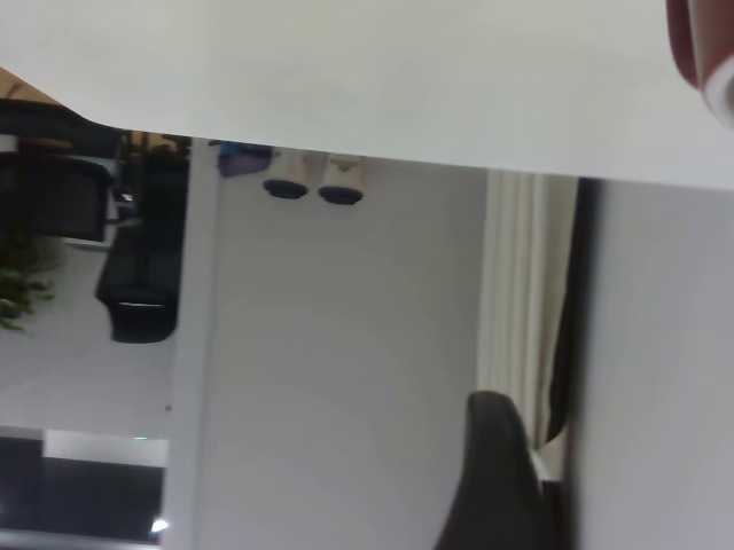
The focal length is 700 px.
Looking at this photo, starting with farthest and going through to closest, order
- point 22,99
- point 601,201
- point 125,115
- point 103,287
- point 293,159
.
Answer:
point 103,287, point 22,99, point 293,159, point 601,201, point 125,115

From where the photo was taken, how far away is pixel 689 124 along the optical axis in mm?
442

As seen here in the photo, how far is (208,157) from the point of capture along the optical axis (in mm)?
1582

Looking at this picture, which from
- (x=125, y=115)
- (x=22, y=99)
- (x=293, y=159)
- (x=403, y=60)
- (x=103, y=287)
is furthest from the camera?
(x=103, y=287)

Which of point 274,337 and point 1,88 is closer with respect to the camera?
point 274,337

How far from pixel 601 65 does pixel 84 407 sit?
3604mm

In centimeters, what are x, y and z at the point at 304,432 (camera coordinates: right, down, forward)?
(-15.1, 32.2, 151.4)

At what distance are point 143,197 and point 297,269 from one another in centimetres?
189.9

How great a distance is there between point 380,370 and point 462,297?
0.237 metres

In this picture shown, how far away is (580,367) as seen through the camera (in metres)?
1.193

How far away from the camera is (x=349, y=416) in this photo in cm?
150.6

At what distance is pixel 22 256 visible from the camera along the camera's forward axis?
359.1 centimetres

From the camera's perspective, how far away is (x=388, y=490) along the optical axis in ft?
4.886

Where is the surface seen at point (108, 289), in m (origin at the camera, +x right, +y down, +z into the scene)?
(-1.223, 0.027, 3.252)

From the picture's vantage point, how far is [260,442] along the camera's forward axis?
4.992ft

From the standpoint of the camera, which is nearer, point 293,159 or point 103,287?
point 293,159

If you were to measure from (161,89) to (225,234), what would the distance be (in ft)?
3.652

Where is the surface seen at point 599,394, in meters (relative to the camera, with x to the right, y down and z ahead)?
(0.348, 0.173, 1.094)

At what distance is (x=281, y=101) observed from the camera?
0.468 meters

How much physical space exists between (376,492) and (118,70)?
1.215 metres

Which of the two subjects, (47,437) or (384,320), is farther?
(47,437)

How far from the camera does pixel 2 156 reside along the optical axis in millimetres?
2914

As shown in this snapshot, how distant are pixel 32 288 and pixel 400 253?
2.727m
